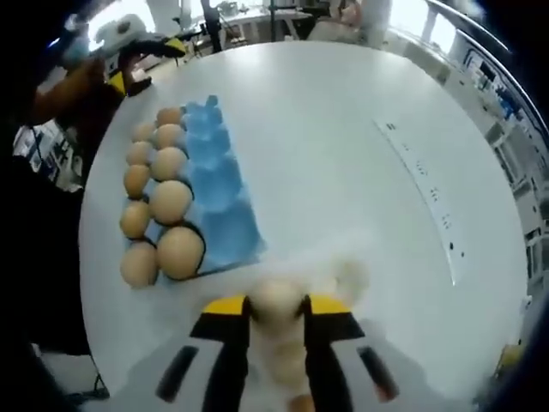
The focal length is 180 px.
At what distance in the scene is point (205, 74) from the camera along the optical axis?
0.31m

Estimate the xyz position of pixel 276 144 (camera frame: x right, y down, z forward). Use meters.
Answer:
(0.000, -0.080, 0.206)

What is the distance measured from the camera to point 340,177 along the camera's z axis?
18.7 centimetres

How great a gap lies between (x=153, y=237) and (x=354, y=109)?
1.034ft

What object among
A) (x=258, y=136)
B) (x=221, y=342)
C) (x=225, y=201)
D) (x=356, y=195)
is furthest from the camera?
(x=258, y=136)

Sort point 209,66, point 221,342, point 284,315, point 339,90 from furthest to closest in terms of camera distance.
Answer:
point 209,66 > point 339,90 > point 284,315 > point 221,342

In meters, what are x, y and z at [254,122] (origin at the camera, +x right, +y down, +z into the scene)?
(-0.030, -0.121, 0.224)

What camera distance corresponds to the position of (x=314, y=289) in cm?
12.2

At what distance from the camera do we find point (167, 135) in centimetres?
16.4

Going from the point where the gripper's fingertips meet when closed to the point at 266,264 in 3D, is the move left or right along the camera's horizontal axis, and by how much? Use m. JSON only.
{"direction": "left", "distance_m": 0.019}

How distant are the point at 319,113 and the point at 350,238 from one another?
18.5 centimetres

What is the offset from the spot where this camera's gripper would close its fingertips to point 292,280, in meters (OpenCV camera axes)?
(0.000, -0.005, -0.004)

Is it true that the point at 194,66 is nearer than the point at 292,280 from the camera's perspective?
No

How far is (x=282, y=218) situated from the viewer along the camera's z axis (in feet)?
0.56

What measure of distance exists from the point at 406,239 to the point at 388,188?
2.44 inches

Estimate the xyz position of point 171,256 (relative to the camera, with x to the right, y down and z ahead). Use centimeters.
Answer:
(-7.8, 3.3, 11.6)

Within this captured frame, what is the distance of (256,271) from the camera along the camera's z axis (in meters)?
0.13

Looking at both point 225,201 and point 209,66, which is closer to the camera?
point 225,201

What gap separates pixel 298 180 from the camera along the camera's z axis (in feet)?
0.61

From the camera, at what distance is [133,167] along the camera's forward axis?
0.15 meters

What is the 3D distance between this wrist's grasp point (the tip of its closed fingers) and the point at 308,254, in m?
0.03

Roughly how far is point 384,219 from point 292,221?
0.329 feet

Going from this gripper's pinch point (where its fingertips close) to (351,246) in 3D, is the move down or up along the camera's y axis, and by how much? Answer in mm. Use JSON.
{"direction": "up", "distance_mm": 27}

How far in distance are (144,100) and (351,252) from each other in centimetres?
53.5

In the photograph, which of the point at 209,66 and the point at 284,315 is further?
the point at 209,66

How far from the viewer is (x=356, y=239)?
139mm

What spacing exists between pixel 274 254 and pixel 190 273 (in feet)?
0.22
